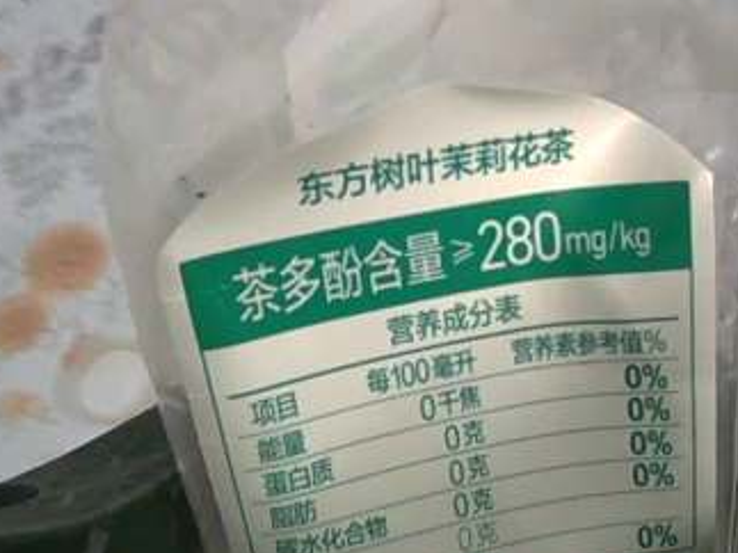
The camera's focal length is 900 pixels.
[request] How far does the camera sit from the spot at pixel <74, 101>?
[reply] Around 0.531 m.
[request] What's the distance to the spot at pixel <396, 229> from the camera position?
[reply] Around 0.068 m.
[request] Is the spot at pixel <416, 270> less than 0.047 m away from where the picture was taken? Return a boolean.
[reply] False
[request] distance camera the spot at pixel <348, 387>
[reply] Around 0.072 m.
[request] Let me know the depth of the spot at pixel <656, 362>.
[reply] Around 0.073 m.
